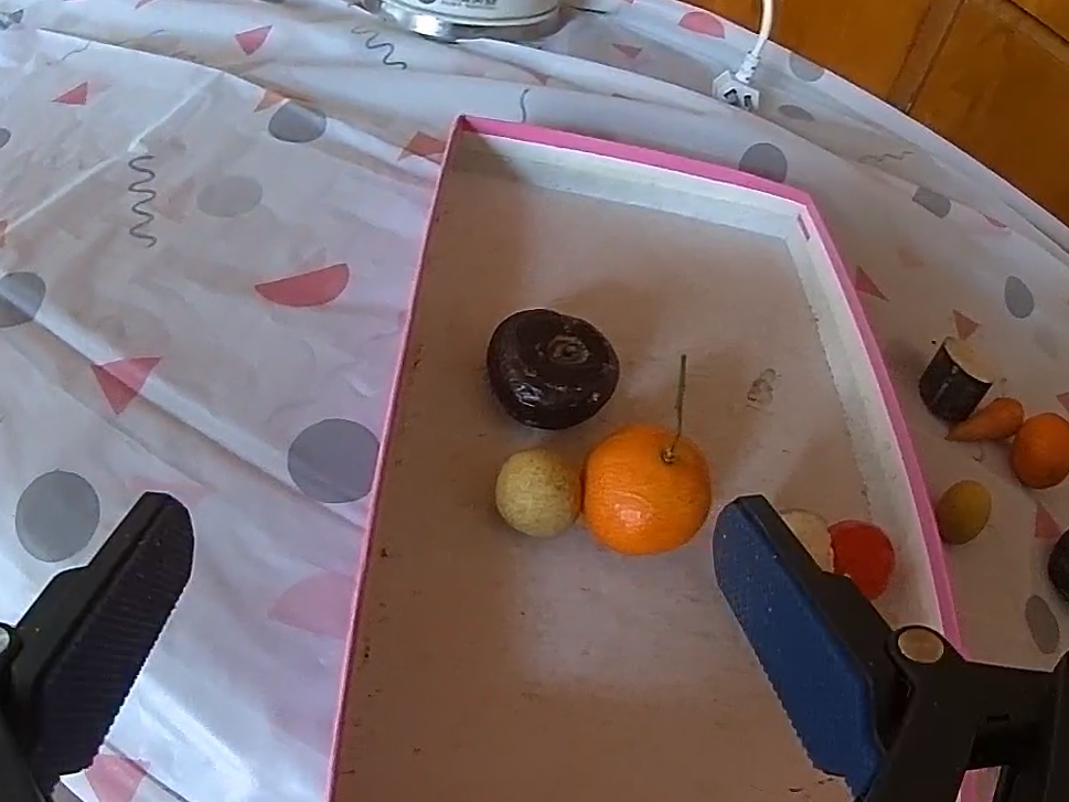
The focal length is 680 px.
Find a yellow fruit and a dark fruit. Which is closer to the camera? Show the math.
Yellow fruit: pixel (533, 490), depth: about 18.9 cm
Dark fruit: pixel (552, 365), depth: about 22.1 cm
Comparison: 18.9 < 22.1
Closer to the camera: yellow fruit
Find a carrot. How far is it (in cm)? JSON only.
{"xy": [998, 420], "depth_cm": 25.8}
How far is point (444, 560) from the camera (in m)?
0.192
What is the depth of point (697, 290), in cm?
29.2
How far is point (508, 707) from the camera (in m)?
0.163
